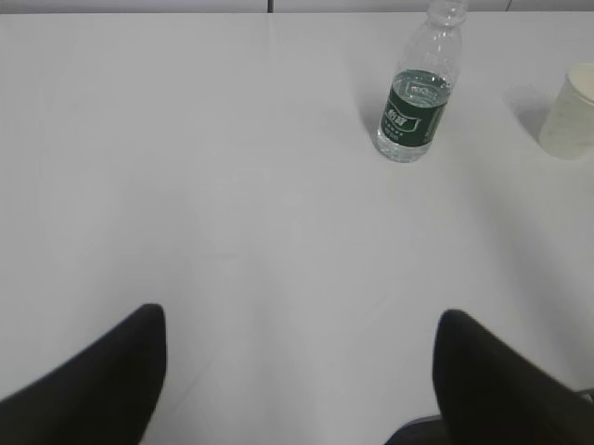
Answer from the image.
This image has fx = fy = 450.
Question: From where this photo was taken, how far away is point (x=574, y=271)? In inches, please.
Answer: 16.8 in

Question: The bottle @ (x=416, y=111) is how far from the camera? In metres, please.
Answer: 0.445 m

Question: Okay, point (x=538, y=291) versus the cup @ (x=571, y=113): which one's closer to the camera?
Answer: Point (x=538, y=291)

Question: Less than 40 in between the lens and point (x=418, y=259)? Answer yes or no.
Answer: Yes

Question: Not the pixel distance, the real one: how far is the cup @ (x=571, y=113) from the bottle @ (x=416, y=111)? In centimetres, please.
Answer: 17.5 cm

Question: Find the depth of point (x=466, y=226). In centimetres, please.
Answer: 45.3 cm

